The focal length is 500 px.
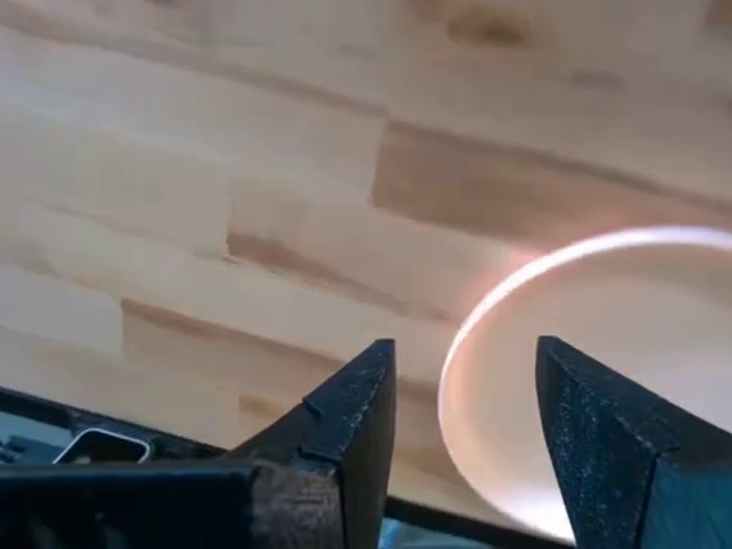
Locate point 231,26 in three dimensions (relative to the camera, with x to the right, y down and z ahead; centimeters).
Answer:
(-5.2, -9.7, 20.1)

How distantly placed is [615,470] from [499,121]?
15.5cm

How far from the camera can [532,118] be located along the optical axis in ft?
0.619

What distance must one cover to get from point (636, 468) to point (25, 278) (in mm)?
315

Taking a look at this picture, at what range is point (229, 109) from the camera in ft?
0.709

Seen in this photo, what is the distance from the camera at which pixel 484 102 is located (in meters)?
0.190

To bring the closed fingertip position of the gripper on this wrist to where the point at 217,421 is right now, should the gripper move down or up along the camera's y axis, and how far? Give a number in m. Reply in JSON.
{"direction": "down", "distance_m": 0.070}

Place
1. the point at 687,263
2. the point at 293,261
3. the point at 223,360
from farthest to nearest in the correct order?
the point at 223,360 → the point at 293,261 → the point at 687,263

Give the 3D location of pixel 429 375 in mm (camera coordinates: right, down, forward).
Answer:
(34, 53, 258)

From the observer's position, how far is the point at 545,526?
0.870ft

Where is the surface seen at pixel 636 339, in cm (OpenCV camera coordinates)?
(12.8, 3.1, 22.1)

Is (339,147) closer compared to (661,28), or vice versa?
(661,28)

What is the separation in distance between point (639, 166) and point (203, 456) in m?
0.295

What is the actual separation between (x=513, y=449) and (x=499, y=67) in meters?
0.195

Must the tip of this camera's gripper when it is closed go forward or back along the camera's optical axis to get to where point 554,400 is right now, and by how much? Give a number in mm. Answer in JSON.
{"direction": "back", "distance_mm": 19}

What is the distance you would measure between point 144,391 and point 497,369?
0.685 ft

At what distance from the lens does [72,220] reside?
0.859 feet

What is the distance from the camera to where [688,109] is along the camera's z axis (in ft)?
0.569

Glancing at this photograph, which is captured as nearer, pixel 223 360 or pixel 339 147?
pixel 339 147

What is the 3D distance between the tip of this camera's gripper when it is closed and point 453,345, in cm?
12.2

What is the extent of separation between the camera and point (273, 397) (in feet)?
0.948

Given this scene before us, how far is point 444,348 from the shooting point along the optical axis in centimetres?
24.8

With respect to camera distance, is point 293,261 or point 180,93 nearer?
point 180,93

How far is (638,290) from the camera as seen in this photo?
0.210 meters

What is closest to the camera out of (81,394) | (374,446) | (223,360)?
(374,446)

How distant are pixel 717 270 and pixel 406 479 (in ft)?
0.671

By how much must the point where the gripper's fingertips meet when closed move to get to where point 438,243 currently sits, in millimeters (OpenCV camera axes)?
(10, -33, 115)
